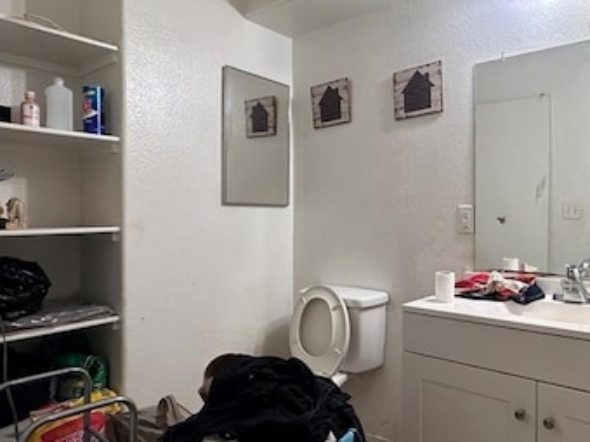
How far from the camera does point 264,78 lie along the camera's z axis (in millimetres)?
2383

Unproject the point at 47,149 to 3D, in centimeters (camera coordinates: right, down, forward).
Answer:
(-102, -31, 215)

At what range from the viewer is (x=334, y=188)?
2.32 m

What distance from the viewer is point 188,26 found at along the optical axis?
82.9 inches

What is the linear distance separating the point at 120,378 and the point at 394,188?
142cm

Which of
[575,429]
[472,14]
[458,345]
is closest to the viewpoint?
[575,429]

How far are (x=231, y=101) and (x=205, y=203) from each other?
1.73 ft

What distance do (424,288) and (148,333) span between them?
1212 millimetres

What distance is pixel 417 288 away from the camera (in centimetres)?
196

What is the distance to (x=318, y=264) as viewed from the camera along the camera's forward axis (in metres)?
2.40

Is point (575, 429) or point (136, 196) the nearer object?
point (575, 429)

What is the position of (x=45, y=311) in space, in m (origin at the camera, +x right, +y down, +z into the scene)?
(-0.89, 0.34, 1.88)

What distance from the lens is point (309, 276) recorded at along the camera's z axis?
2444 millimetres

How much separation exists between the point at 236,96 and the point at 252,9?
1.44ft

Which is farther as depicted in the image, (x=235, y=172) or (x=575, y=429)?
(x=235, y=172)

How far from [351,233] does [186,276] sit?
804mm

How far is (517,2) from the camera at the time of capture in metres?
1.59

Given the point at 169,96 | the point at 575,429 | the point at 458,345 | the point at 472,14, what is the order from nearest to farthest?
1. the point at 575,429
2. the point at 458,345
3. the point at 472,14
4. the point at 169,96

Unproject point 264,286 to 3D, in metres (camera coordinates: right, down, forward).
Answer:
(-0.13, 0.35, 2.42)

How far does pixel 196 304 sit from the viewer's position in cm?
215

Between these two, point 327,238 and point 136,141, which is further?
point 327,238

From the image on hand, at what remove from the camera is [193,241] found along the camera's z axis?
215 cm

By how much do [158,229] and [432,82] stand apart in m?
1.38
